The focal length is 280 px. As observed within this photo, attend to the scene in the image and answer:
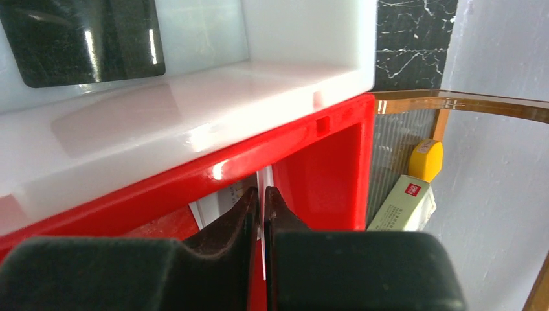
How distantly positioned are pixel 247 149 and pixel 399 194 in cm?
25.3

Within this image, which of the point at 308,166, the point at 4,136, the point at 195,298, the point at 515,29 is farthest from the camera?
the point at 515,29

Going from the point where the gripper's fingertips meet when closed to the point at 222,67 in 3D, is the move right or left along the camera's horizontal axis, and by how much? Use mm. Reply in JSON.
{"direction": "left", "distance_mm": 20}

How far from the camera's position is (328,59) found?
0.382ft

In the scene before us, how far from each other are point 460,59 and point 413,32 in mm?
119

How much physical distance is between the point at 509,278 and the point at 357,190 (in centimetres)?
37.4

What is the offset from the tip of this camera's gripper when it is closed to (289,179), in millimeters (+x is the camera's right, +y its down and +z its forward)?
(17, -5, 19)

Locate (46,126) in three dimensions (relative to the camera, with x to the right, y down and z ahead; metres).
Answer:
(-0.069, -0.010, 0.084)

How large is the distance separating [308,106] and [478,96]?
0.241 metres

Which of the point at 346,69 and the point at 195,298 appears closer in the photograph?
the point at 195,298

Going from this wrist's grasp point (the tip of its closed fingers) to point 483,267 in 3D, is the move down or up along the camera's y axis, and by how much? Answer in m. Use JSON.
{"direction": "down", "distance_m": 0.132}

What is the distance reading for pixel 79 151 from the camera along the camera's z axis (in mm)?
61

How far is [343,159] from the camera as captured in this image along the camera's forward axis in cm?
13.2

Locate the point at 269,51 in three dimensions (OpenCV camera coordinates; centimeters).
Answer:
(-0.3, -5.5, 14.4)

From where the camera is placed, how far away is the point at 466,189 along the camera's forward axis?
38.5cm

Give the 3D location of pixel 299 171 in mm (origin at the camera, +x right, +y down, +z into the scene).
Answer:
(14, 7, 159)

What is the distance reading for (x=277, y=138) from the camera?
3.46 inches

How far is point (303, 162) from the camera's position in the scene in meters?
0.153

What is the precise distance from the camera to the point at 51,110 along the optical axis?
0.332 feet

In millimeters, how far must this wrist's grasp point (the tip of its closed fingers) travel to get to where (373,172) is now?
163

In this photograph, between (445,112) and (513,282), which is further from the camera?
(513,282)

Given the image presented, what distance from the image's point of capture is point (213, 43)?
145mm

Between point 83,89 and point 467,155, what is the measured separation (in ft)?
1.400

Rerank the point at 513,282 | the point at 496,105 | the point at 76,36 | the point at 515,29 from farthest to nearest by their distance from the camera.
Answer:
1. the point at 513,282
2. the point at 515,29
3. the point at 496,105
4. the point at 76,36

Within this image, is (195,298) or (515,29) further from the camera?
(515,29)

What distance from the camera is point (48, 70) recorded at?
10.8 cm

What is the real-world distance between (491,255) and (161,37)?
18.12 inches
